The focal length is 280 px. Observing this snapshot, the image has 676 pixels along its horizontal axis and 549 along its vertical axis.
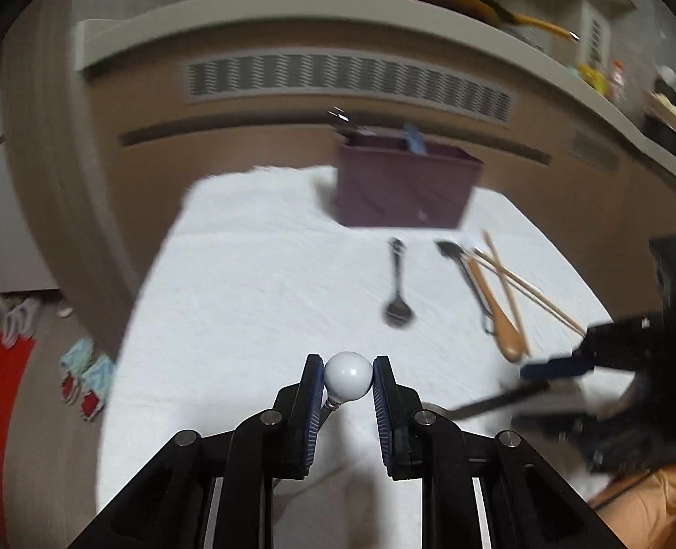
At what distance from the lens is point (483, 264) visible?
12.31 inches

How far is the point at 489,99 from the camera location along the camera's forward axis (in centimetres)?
38.5

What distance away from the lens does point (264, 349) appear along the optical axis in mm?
210

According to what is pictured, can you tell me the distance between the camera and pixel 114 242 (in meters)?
0.442

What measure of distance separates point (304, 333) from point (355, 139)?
0.816 feet

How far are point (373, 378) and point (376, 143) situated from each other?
1.037 feet

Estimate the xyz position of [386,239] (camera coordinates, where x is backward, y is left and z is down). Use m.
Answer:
(-0.332, -0.057, -0.042)

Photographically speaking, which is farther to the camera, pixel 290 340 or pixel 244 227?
pixel 244 227

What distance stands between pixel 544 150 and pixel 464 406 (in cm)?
57.8

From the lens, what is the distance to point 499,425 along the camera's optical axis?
16.7 cm

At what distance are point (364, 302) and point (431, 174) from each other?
0.572 ft

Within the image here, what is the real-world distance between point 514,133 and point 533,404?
19.61 inches

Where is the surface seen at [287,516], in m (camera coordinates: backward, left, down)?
(-0.119, 0.031, 0.141)

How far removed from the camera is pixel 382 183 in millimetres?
310

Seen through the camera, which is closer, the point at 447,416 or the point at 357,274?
the point at 447,416

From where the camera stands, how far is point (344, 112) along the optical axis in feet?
1.312

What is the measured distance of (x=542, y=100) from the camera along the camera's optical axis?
1.229 feet

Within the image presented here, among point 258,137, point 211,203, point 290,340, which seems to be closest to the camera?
point 290,340

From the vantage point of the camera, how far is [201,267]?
27.3cm

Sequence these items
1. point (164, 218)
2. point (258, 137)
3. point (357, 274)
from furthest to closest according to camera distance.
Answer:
point (164, 218)
point (258, 137)
point (357, 274)

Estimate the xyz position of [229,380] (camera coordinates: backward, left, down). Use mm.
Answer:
(-186, 80, 76)

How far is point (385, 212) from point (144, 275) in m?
0.554

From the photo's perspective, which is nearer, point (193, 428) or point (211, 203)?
point (193, 428)
